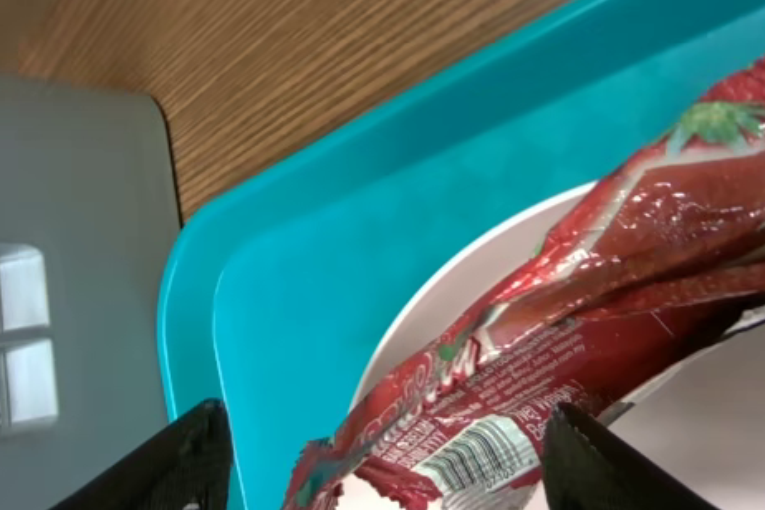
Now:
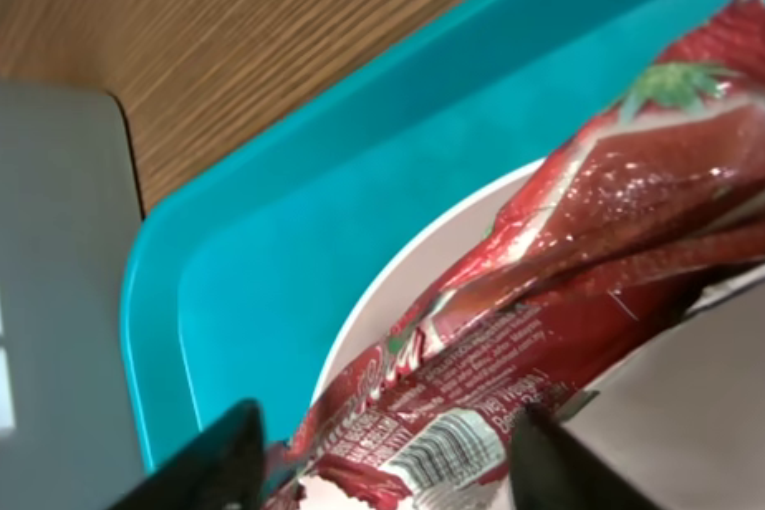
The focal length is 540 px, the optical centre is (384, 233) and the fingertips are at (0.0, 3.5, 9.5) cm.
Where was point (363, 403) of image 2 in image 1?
[418, 405]
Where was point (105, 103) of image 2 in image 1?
[146, 106]
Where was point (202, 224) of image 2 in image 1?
[242, 229]
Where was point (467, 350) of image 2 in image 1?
[509, 360]
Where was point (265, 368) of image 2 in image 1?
[299, 372]
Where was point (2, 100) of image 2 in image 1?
[54, 102]
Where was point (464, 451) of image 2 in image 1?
[497, 456]
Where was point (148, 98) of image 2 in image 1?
[190, 104]
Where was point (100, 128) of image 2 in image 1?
[140, 132]
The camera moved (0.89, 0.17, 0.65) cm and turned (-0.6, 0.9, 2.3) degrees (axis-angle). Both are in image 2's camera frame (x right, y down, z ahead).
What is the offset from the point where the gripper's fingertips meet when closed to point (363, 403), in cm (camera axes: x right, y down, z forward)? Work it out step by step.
Same point in image 1: (418, 405)
Lens distortion: small
With the camera's turn undone = (418, 405) rotated by (0.6, -0.9, -2.3) degrees = (416, 397)
Disparity in x = 416 - 363 = 53 px
Pixels from centre = 416 - 384 = 32 px
Depth = (focal length × move right - pixels from centre × move ahead) / disparity = (540 × 0.89 - 32 × 0.65) / 53 = (480.6 - 20.8) / 53 = 459.8 / 53 = 8.7 cm
Right of the camera = (x - centre x) × depth / focal length = (363 - 384) × 8.7 / 540 = -0.3 cm
Down from the camera = (y - centre y) × depth / focal length = (403 - 233) × 8.7 / 540 = 2.7 cm
Offset = (right, down, depth) - fingertips = (-0.3, 2.7, 8.7) - (0.0, 3.5, 9.5) = (-0.3, -0.8, -0.8) cm
Would the fingertips close on that exact spot? yes
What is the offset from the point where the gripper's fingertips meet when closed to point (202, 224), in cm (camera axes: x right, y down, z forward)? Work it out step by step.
Same point in image 1: (242, 229)
Lens distortion: small
With the camera's turn undone = (242, 229) rotated by (0.6, -0.9, -2.3) degrees = (233, 229)
Disparity in x = 233 - 202 = 31 px
Pixels from centre = 233 - 384 = -151 px
Depth = (focal length × move right - pixels from centre × move ahead) / disparity = (540 × 0.89 - (-151) × 0.65) / 31 = (480.6 - (-98.15)) / 31 = 578.75 / 31 = 18.7 cm
Right of the camera = (x - centre x) × depth / focal length = (202 - 384) × 18.7 / 540 = -6.3 cm
Down from the camera = (y - centre y) × depth / focal length = (224 - 233) × 18.7 / 540 = -0.3 cm
Offset = (right, down, depth) - fingertips = (-6.3, -0.3, 18.7) - (0.0, 3.5, 9.5) = (-6.3, -3.8, 9.2) cm
Would the fingertips close on that exact spot? no
